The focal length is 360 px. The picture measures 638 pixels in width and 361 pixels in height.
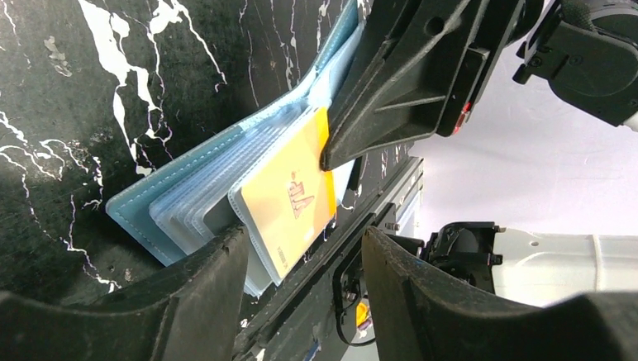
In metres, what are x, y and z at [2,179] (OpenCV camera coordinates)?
(-0.101, 0.000, 0.110)

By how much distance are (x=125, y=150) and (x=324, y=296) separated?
0.847ft

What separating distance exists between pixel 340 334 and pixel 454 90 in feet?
0.95

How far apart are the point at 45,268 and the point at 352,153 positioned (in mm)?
137

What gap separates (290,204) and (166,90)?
7.8 cm

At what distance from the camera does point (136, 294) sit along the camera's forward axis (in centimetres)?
7.4

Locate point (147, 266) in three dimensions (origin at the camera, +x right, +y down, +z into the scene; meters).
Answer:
(-0.079, 0.040, 0.161)

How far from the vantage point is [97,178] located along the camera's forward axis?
0.451ft

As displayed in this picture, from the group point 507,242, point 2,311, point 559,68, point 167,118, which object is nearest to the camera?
point 2,311

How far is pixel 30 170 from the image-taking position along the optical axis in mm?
117

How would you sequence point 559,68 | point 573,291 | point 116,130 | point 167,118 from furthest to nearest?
point 573,291, point 559,68, point 167,118, point 116,130

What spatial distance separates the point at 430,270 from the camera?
0.314ft

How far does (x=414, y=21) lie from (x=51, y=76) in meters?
0.15

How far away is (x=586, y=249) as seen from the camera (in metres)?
0.34

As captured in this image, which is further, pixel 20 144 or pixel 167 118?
pixel 167 118

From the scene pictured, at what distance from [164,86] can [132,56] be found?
1.9 centimetres

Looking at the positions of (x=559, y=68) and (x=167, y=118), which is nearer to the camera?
(x=167, y=118)

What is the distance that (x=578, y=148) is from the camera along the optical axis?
55.4 centimetres

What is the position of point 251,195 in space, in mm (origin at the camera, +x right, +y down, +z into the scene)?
(-25, 5, 130)

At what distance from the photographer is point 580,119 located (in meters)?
0.54

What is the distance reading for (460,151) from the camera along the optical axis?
640 mm

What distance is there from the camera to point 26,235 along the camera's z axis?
0.12m

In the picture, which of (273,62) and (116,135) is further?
(273,62)
